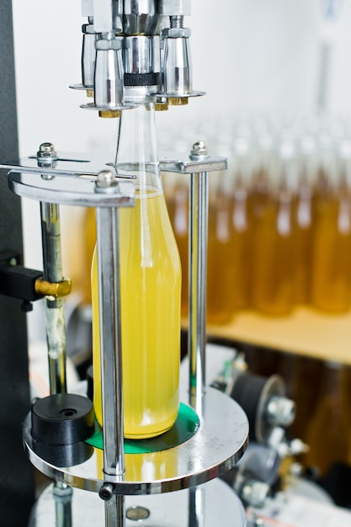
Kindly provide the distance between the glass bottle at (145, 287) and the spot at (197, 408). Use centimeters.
~12.9cm
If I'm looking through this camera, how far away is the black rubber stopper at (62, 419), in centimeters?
Maybe 72.6cm.
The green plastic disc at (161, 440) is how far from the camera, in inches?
Maybe 29.1in.
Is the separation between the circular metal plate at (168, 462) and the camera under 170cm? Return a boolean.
True
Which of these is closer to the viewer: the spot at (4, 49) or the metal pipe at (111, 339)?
The metal pipe at (111, 339) is nearer the lens.
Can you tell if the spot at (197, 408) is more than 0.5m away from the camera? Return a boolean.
True
